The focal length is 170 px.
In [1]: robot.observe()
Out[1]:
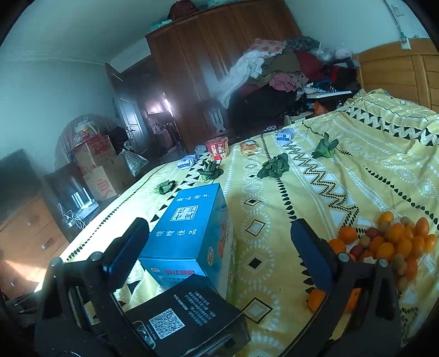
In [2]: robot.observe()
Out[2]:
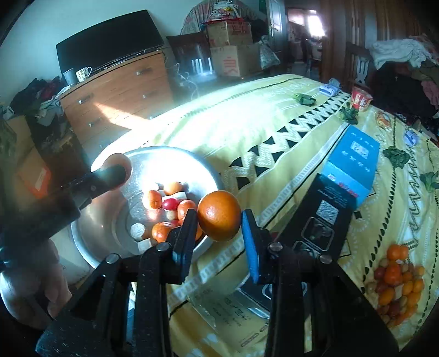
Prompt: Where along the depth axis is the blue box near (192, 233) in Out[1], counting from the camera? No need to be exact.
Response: 19 cm

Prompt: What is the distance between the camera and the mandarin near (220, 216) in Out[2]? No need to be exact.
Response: 11 cm

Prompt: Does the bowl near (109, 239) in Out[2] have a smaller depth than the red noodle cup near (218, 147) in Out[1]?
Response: Yes

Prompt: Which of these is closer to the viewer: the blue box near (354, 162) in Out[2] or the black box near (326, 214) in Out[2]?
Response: The black box

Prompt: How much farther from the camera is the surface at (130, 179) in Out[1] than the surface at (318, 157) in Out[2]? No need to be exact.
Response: 132 cm

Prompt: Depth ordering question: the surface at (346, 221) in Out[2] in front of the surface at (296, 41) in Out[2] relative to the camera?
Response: Yes

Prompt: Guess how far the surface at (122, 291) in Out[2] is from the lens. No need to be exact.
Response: 5 cm

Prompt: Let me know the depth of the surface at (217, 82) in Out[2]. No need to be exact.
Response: 138 cm

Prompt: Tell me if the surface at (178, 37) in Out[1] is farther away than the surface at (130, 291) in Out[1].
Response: Yes

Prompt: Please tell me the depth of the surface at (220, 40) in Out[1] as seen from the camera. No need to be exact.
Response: 155 cm

